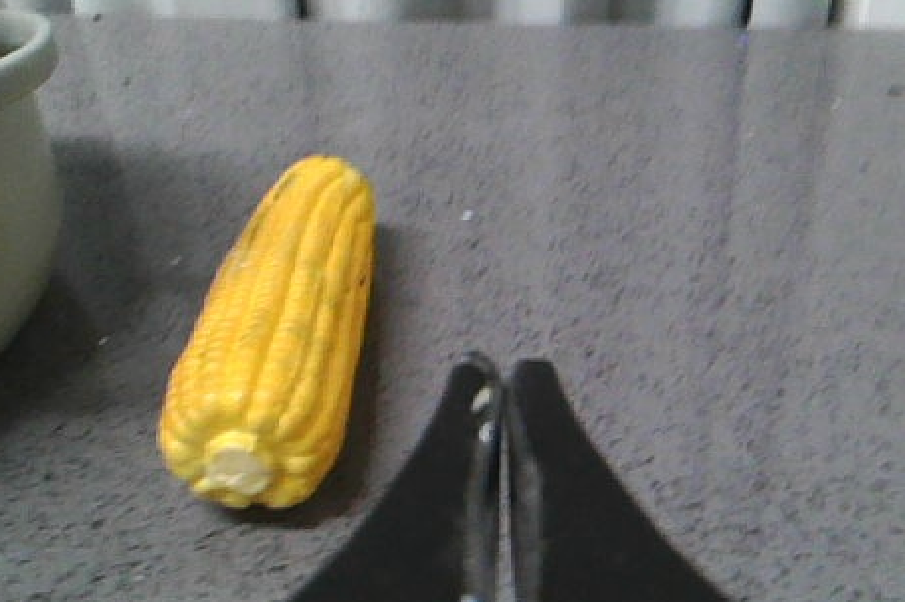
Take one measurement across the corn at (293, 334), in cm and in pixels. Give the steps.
Physical span ≈ 4.8 cm
Edges: (200, 314), (358, 349)
Span in pixels = √((358 − 200)² + (349 − 314)²) = 162 px
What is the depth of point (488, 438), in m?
0.094
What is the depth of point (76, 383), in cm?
32.7
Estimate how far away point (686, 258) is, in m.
0.394
